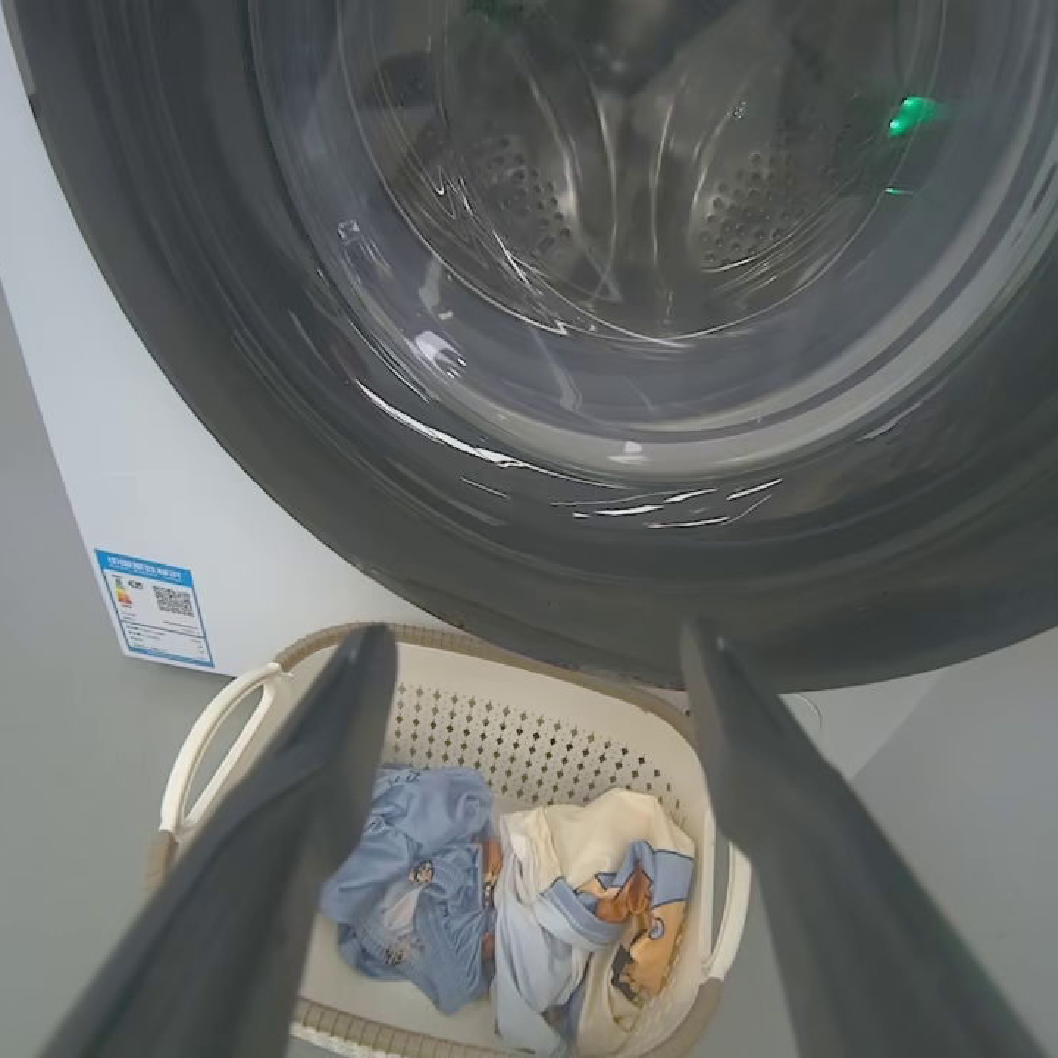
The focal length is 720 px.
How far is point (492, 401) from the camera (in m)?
0.369
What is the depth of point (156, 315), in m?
0.319
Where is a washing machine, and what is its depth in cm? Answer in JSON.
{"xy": [589, 321], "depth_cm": 37.7}
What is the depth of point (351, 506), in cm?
37.6
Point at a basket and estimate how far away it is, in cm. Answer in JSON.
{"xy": [569, 736], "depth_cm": 48.6}
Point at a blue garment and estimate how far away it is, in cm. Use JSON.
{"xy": [406, 901], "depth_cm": 42.1}
